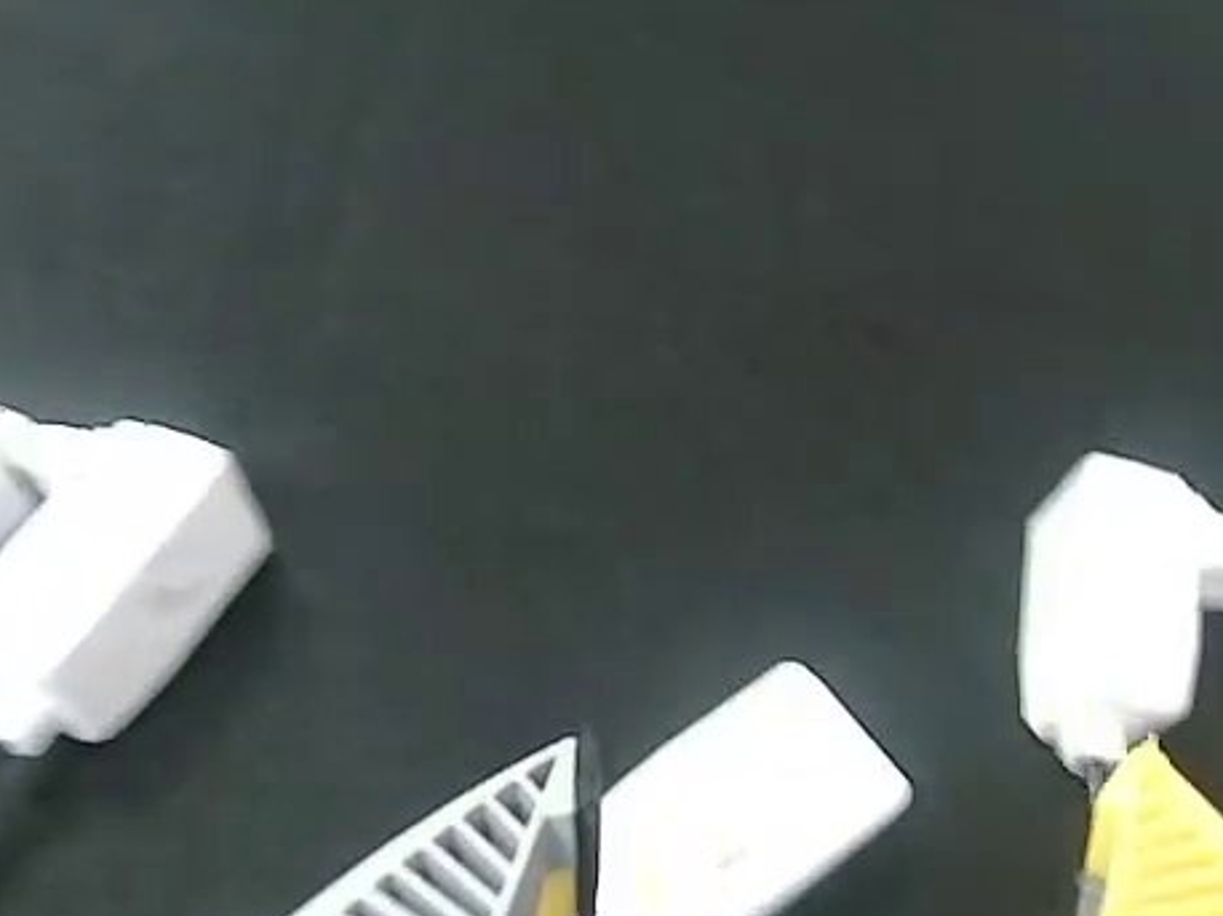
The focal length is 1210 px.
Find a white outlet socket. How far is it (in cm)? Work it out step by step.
Position in the image: (746, 823)
Edge pixels: (657, 752), (782, 909)
Size in pixels = sqrt((782 - 657)^2 + (909 - 752)^2) = 201 px
Physical size: about 3.2 cm
Depth = focal length * physical size / size in pixels = 1210 * 3.2 / 201 = 19.3 cm
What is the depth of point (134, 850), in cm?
20.2
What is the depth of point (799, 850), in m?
0.194
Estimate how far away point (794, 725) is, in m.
0.205
